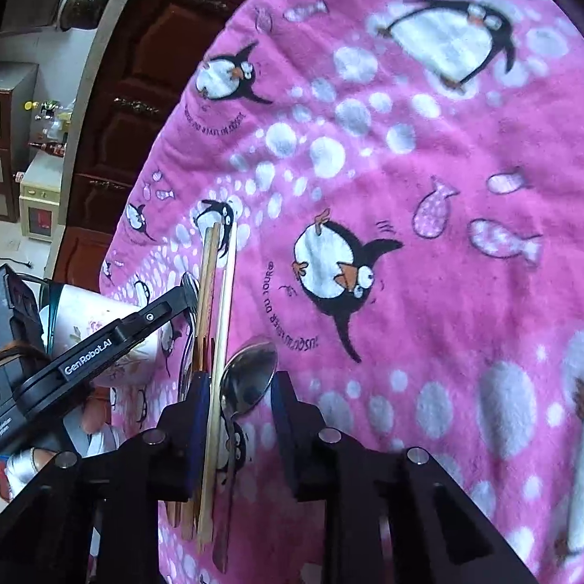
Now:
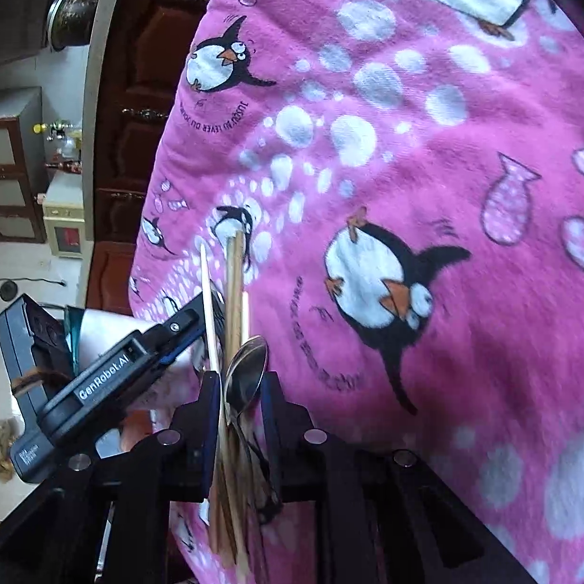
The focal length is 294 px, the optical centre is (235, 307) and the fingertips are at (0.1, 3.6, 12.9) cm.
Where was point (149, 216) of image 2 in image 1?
[135, 202]
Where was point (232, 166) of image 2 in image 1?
[221, 166]
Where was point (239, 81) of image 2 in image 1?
[241, 95]
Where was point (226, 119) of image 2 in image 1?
[224, 126]
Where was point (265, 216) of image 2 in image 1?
[246, 211]
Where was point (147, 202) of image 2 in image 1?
[135, 189]
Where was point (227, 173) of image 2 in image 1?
[215, 171]
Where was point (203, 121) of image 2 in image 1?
[203, 124]
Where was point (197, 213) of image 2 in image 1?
[182, 204]
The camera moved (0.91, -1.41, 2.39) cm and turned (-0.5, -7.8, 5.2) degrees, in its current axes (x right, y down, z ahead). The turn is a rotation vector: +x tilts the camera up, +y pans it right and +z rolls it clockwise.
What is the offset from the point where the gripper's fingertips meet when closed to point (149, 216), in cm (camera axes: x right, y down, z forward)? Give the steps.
Same point in image 1: (135, 202)
Lens distortion: too large to triangulate
Depth by eye ≈ 26.8 cm
Right of the camera ≈ -8.4 cm
Down from the camera ≈ -8.9 cm
Offset = (right, down, depth) − fingertips = (-8.4, -8.9, 26.8) − (0.1, 3.6, 12.9) = (-8.5, -12.5, 13.9) cm
Between the fingers? no
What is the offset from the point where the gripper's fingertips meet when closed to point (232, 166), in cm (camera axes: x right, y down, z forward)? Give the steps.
Same point in image 1: (221, 166)
Lens distortion: too large to triangulate
Depth by eye ≈ 15.8 cm
Right of the camera ≈ -0.2 cm
Down from the camera ≈ -8.3 cm
Offset = (right, down, depth) − fingertips = (-0.2, -8.3, 15.8) − (0.1, 3.6, 12.9) = (-0.3, -11.9, 2.9) cm
Between the fingers? no
